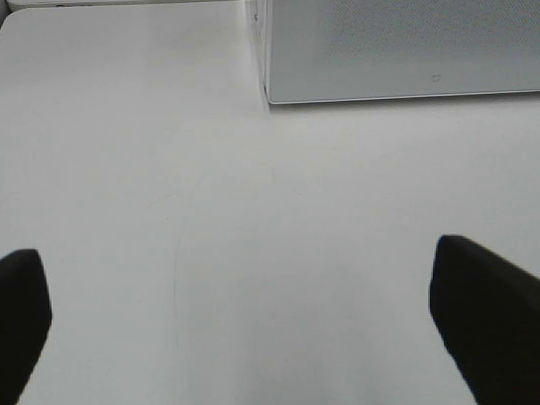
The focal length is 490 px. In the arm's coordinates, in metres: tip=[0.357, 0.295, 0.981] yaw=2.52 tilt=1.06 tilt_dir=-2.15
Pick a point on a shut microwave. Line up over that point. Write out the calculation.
Shut microwave: at (411, 32)
Where the gripper would land: below the picture
Error right in the picture ≈ 0.157 m
Error up in the picture ≈ 0.357 m
Picture right, in the arm's axes = (cos(yaw), sin(yaw)) = (cos(2.52), sin(2.52)) = (-0.813, 0.582)
Picture up, in the arm's axes = (-sin(yaw), cos(yaw)) = (-0.582, -0.813)
Move = error right × picture right + error up × picture up = 0.157 × (-0.813, 0.582) + 0.357 × (-0.582, -0.813) = (-0.335, -0.199) m
Target = tip + move = (0.357, 0.295) + (-0.335, -0.199) = (0.022, 0.096) m
Distance to move = √((-0.335)² + (-0.199)²) = 0.390 m
Lined up already (within 0.02 m)? 0.390 ≥ 0.02, so no
